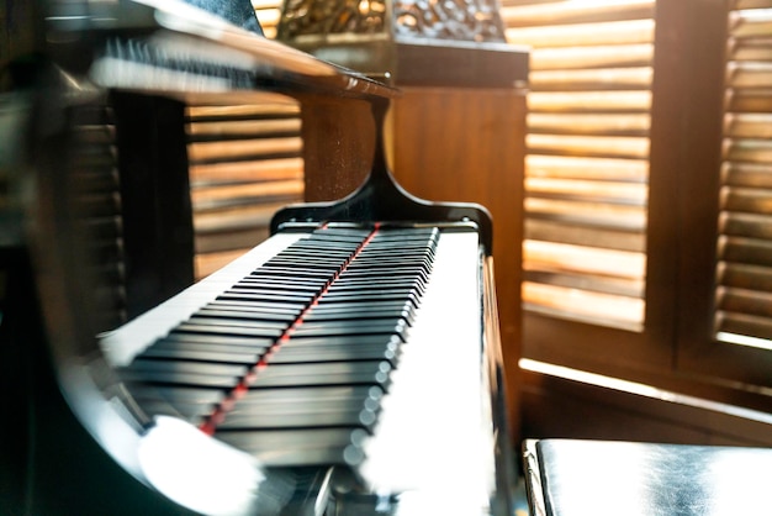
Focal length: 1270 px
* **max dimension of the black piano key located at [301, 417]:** 0.10 m.
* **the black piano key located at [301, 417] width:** 0.01 m.
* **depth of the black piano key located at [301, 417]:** 0.77 m.
